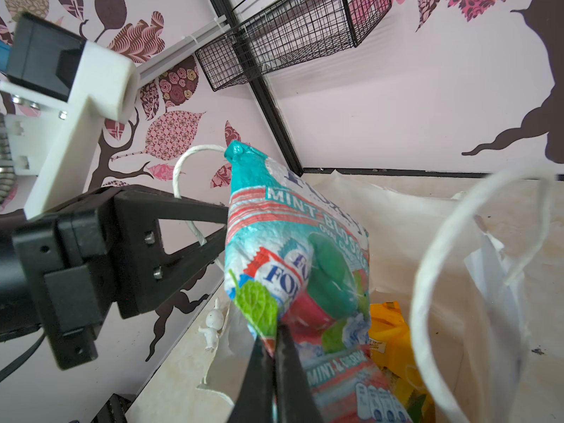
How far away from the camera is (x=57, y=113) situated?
0.118 meters

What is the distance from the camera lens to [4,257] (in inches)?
4.32

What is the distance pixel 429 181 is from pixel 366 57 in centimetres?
28.6

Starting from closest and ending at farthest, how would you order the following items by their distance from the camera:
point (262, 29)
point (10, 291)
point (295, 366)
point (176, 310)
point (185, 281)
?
point (295, 366)
point (10, 291)
point (185, 281)
point (262, 29)
point (176, 310)

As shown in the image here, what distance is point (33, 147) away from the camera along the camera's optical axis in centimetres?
11.7

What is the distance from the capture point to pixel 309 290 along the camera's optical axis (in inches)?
4.24

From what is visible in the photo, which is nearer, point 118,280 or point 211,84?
point 118,280

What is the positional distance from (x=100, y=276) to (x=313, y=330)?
0.106 m

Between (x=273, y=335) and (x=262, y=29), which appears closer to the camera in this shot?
(x=273, y=335)

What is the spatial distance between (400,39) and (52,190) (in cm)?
56.0

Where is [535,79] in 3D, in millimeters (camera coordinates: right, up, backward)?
(410, 198, -389)

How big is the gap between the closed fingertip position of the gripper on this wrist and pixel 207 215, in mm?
93

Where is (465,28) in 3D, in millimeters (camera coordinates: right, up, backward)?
(303, 283, -392)

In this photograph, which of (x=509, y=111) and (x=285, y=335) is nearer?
(x=285, y=335)

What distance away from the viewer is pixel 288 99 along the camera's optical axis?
2.219ft

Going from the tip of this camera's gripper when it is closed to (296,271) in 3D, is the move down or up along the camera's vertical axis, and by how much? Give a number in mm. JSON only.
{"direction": "up", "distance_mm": 25}

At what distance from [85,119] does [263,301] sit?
12.7 cm

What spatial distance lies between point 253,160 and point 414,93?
51.2 centimetres

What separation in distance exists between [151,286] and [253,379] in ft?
0.344

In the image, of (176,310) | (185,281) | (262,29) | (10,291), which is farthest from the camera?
(176,310)

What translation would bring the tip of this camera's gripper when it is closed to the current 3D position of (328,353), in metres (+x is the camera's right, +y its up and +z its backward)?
(0.023, -0.010, -0.009)

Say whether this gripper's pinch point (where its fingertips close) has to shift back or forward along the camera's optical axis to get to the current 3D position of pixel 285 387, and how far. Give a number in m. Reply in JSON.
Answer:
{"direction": "back", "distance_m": 0.030}

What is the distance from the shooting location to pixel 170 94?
0.521 metres

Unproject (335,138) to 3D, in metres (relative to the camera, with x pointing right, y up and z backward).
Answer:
(0.150, 0.195, -0.671)

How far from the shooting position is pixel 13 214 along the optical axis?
0.124 metres

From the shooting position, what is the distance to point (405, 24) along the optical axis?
429 mm

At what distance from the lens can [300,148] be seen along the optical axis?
774 mm
